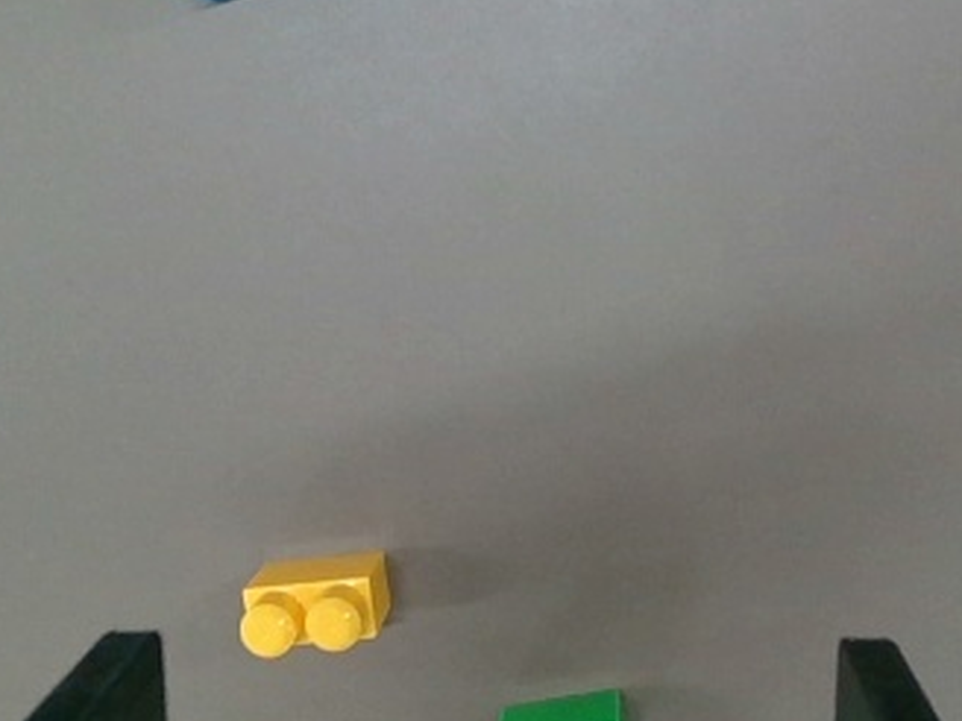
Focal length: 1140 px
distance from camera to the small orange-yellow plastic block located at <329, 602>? It's about 0.530 m away.
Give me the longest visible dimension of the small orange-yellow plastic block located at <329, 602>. Looks like 0.067 m.
